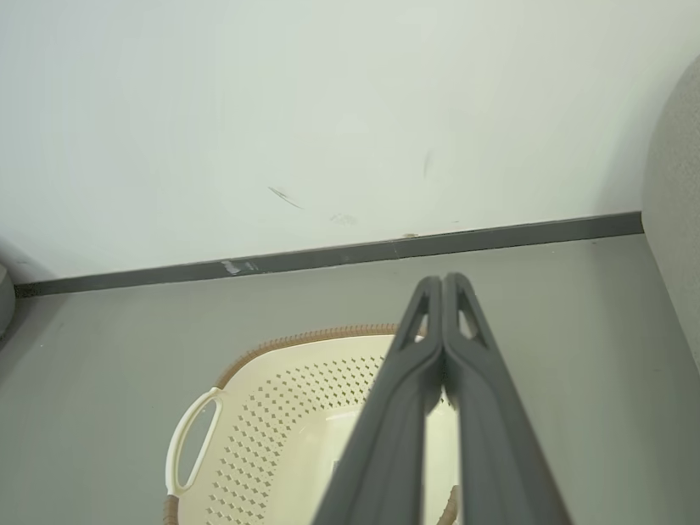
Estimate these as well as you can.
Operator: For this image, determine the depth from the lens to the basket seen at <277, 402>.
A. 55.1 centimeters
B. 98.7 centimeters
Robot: A. 55.1 centimeters
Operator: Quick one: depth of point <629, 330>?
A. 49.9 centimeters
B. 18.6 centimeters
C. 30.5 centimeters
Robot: A. 49.9 centimeters
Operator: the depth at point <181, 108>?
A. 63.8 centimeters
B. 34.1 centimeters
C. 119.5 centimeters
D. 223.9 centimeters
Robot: A. 63.8 centimeters
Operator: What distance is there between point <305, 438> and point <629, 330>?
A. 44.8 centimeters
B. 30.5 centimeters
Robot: A. 44.8 centimeters
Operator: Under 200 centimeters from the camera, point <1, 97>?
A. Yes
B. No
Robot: A. Yes
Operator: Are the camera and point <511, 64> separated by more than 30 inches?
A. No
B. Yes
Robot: A. No
